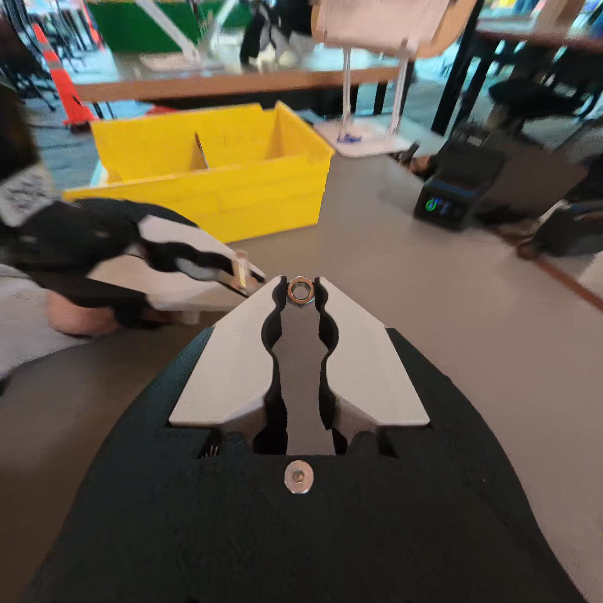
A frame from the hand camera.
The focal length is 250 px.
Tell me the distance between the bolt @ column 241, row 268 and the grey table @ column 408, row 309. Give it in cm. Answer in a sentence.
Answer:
The bolt @ column 241, row 268 and the grey table @ column 408, row 309 sit about 19.5 centimeters from each other.
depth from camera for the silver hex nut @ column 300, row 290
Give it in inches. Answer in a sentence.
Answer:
Measured from the camera, the silver hex nut @ column 300, row 290 is 6.1 inches away.
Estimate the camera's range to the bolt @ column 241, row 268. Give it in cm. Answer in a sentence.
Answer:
The camera sees the bolt @ column 241, row 268 at a depth of 16.7 centimeters.
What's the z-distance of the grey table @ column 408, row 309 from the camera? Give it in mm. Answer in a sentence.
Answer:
The distance between the lens and the grey table @ column 408, row 309 is 278 millimeters.
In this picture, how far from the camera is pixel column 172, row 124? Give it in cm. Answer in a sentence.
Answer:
Pixel column 172, row 124 has a depth from the camera of 38.2 centimeters.
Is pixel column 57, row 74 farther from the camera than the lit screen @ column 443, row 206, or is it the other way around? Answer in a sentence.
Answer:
Of pixel column 57, row 74 and the lit screen @ column 443, row 206, the one farther from the camera is pixel column 57, row 74.
